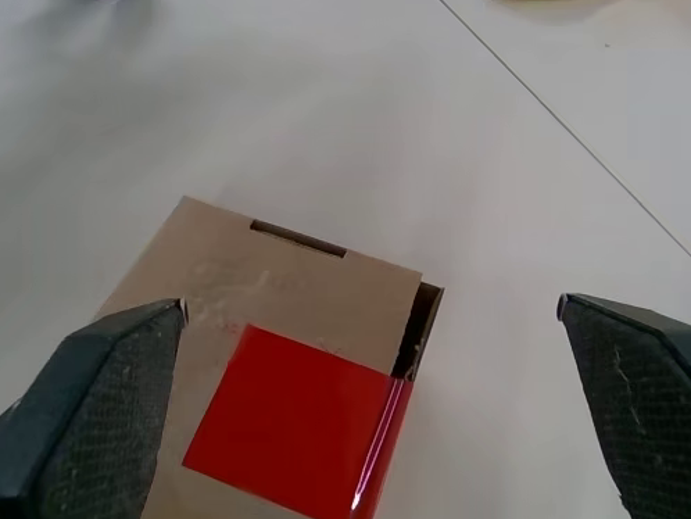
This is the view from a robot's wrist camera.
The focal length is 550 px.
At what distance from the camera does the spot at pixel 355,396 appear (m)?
0.144 m.
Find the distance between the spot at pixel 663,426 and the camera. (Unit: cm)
6.9 cm.
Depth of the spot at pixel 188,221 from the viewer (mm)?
175 mm.
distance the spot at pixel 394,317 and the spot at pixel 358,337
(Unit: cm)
1.3 cm.
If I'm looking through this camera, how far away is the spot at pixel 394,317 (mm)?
161 mm.
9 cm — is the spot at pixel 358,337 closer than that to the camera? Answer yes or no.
No.
